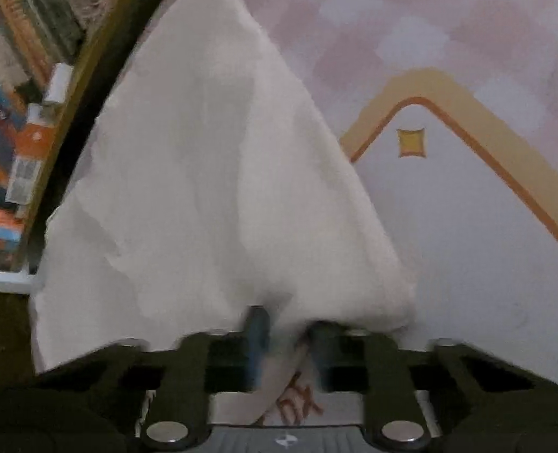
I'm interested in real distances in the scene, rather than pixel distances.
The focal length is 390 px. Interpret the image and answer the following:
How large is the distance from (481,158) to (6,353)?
74.6 centimetres

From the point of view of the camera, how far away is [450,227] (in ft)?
0.425

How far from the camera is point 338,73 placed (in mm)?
175

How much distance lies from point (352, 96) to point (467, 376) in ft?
0.428

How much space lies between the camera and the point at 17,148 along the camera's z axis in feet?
1.495

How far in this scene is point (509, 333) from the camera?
0.109 meters

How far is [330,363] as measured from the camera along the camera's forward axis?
0.092m

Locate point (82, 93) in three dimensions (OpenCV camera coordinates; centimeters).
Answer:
(-23.8, -16.0, 42.5)

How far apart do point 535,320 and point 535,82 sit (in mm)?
79

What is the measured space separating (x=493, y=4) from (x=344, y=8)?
3.09 inches

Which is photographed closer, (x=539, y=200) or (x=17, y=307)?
(x=539, y=200)

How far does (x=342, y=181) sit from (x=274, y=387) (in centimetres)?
8.6

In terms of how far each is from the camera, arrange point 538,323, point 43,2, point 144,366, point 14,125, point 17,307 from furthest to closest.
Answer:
point 17,307
point 14,125
point 43,2
point 538,323
point 144,366

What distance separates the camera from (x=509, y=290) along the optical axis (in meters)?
0.111

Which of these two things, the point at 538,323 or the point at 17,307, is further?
the point at 17,307

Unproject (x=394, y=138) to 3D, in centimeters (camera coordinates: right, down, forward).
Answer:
(4.5, -3.5, 15.0)

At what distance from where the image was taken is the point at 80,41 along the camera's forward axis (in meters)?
0.429

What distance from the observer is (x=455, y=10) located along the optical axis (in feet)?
0.439

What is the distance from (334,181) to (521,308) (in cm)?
8.0

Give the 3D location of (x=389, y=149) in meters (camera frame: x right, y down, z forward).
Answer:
(0.043, -0.030, 0.151)

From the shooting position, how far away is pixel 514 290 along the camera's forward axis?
0.362 ft

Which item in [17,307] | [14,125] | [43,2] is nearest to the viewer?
[43,2]

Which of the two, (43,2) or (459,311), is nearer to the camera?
(459,311)
